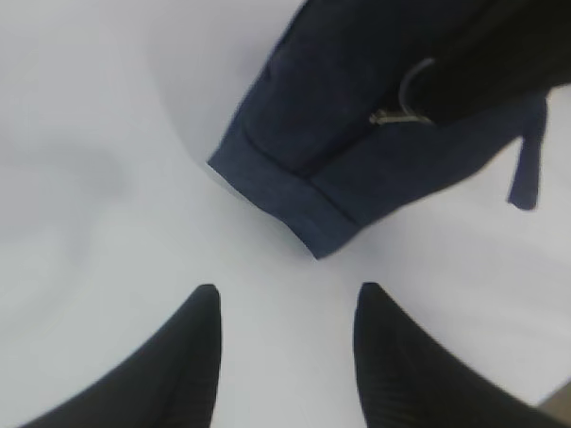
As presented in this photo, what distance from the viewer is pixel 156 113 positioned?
367mm

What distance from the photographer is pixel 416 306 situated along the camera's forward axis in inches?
13.95

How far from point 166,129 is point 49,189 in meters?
0.095

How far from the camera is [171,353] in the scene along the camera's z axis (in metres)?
0.085

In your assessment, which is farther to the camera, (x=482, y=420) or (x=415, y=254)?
(x=415, y=254)

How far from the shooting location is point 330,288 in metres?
0.346

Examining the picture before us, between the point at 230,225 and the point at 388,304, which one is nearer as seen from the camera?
the point at 388,304

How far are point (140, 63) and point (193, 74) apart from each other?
4.3cm

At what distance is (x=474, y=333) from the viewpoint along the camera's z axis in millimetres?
357

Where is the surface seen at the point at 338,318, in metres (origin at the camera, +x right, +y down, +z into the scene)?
(0.038, 0.075, 0.340)

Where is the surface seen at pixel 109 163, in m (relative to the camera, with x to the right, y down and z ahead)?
(-0.132, -0.038, 0.346)

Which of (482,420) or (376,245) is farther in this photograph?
(376,245)

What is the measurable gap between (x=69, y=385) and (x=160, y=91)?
223 millimetres

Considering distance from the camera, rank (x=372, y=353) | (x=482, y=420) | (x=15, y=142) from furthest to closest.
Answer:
1. (x=15, y=142)
2. (x=372, y=353)
3. (x=482, y=420)

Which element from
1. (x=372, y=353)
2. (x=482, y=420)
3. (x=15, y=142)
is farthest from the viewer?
(x=15, y=142)

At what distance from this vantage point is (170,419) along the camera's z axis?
0.072m

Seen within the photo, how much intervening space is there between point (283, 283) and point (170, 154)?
0.132m

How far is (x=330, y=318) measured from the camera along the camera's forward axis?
33.9cm

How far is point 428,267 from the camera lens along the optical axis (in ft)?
1.201

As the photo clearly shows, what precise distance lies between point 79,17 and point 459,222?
1.174 ft

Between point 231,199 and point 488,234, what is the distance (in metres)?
0.211

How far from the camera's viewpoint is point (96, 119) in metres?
0.356

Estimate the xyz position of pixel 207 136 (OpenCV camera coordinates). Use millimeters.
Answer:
(-63, -62, 368)
